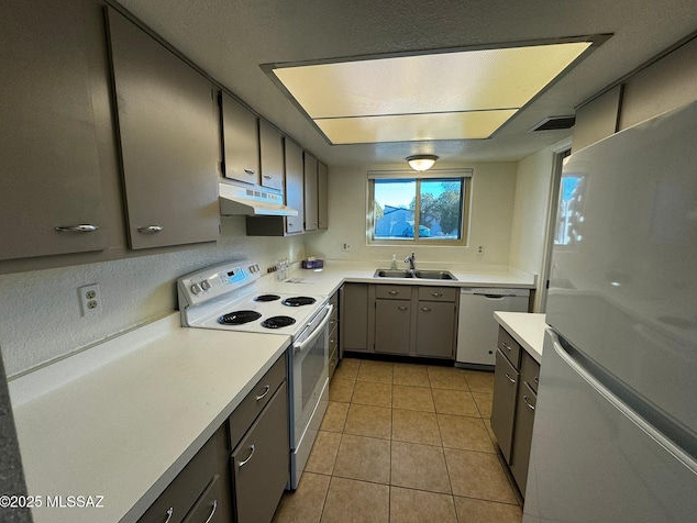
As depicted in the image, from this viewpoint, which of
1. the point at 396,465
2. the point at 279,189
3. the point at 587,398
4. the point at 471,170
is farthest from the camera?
the point at 471,170

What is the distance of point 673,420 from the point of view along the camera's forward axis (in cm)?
55

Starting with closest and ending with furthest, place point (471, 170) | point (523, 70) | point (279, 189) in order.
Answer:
point (523, 70)
point (279, 189)
point (471, 170)

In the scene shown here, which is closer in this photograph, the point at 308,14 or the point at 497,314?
the point at 308,14

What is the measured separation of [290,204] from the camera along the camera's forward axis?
2305 millimetres

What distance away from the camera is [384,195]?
3.56 m

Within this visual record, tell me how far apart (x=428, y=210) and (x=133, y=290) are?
9.95 ft

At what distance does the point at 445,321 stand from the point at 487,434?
3.44ft

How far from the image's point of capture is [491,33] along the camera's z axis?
40.7 inches

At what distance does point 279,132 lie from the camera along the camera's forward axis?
2092mm

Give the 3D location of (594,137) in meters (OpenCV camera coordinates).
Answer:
(1.32, -0.66, 1.54)

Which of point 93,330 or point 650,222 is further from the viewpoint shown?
point 93,330

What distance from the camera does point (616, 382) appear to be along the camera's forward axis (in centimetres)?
72

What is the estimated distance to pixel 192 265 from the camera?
1.68m

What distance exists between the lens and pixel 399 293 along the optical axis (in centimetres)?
291

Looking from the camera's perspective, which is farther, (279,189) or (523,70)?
(279,189)

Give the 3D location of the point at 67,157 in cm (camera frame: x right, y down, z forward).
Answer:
(-72, -27, 74)

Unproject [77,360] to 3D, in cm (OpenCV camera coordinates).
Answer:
(-97, 36, 103)

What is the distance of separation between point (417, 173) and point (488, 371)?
227cm

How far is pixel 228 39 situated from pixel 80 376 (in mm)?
1347

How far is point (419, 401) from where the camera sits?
2381 millimetres

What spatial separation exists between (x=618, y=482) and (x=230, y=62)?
1.86 m

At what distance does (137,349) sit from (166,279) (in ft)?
1.19
